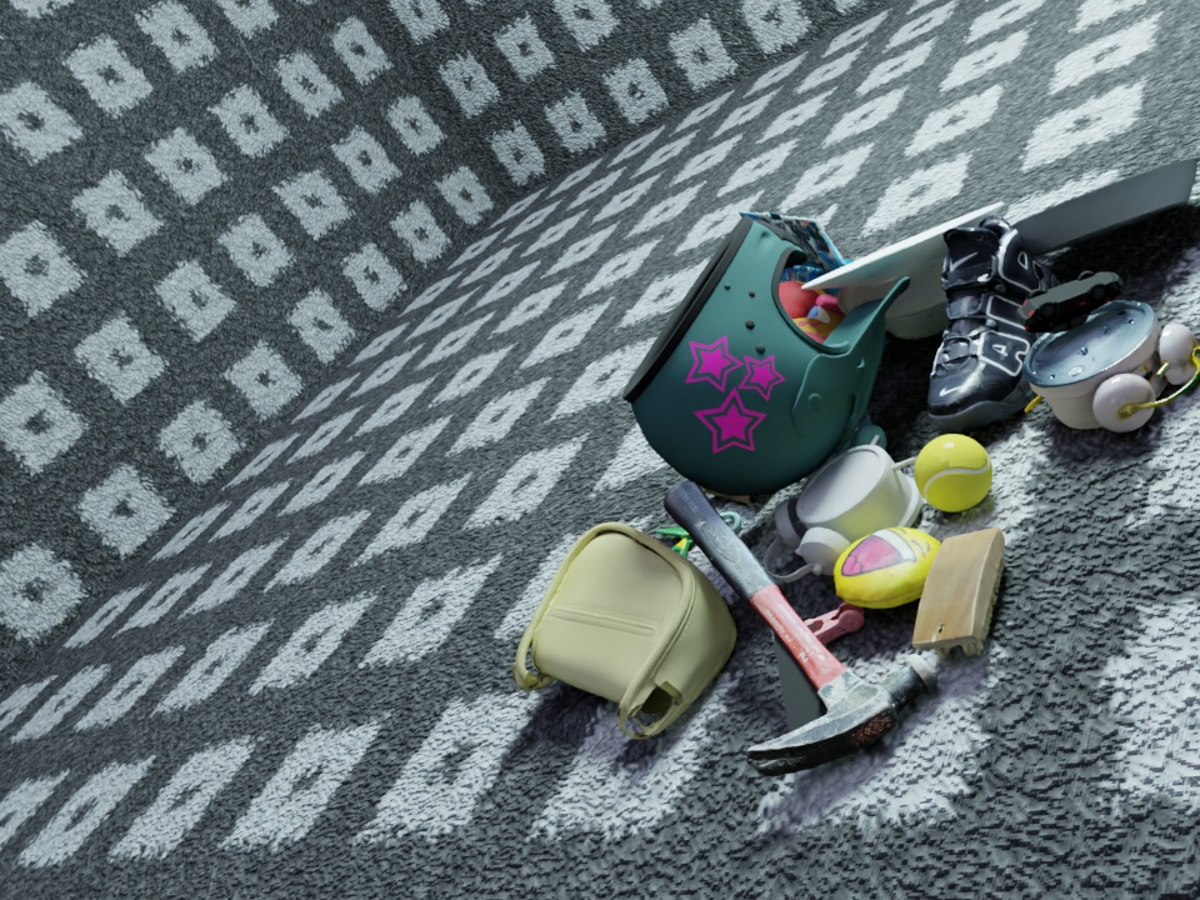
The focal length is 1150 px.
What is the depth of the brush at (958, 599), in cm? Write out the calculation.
Opposite edges: (972, 532), (946, 654)
Actual size parallel to the image plane: about 9.2 cm
Size in pixels = sqrt((972 - 946)^2 + (654 - 532)^2) = 125 px
Distance from the camera = focal length * actual size / size in pixels = 1150 * 9.2 / 125 = 84.6 cm
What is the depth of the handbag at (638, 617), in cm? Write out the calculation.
Opposite edges: (620, 522), (536, 689)
Actual size parallel to the image plane: about 17.0 cm
Size in pixels = sqrt((620 - 536)^2 + (689 - 522)^2) = 187 px
Distance from the camera = focal length * actual size / size in pixels = 1150 * 17.0 / 187 = 104.5 cm
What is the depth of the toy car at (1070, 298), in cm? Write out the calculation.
Opposite edges: (1022, 324), (1121, 280)
Actual size parallel to the image plane: about 9.3 cm
Size in pixels = sqrt((1121 - 1022)^2 + (324 - 280)^2) = 108 px
Distance from the camera = focal length * actual size / size in pixels = 1150 * 9.3 / 108 = 99.0 cm
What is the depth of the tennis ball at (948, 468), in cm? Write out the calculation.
Opposite edges: (913, 473), (992, 473)
Actual size parallel to the image plane: about 6.7 cm
Size in pixels = 992 - 913 = 79 px
Distance from the camera = focal length * actual size / size in pixels = 1150 * 6.7 / 79 = 97.5 cm
